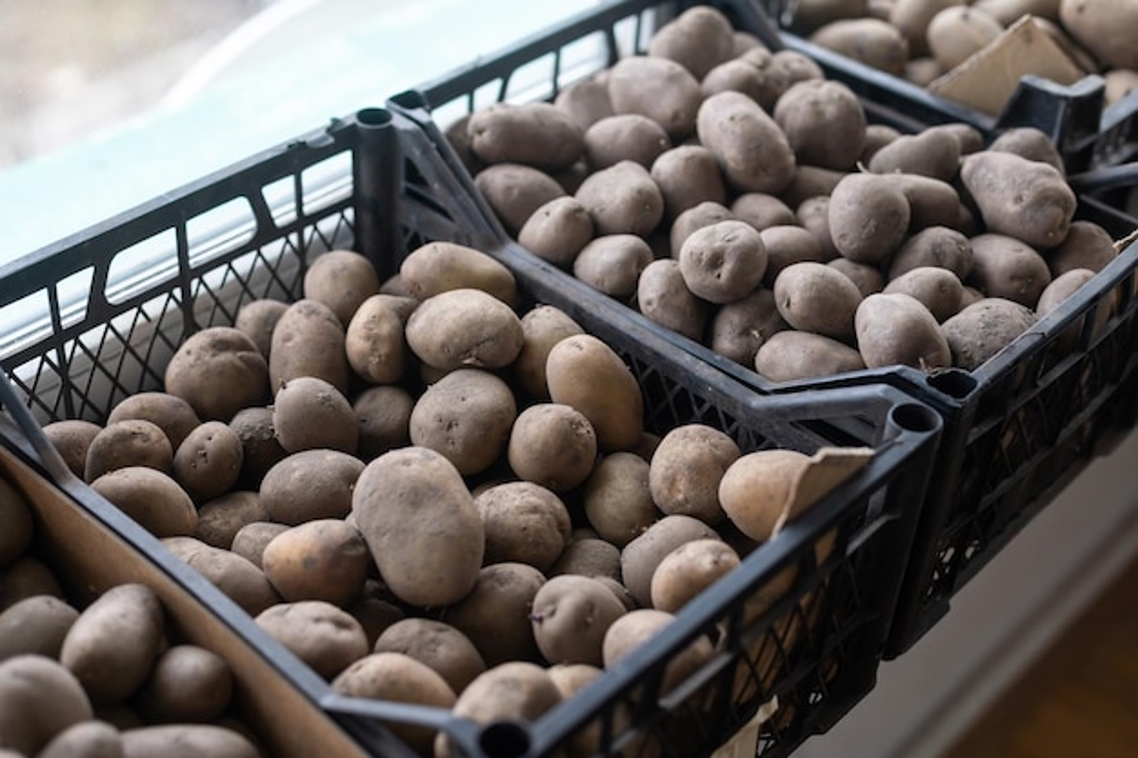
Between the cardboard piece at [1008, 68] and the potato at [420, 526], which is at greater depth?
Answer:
The cardboard piece.
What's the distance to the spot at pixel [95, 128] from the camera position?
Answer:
4.9 feet.
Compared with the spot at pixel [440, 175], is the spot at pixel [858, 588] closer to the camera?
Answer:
Yes.
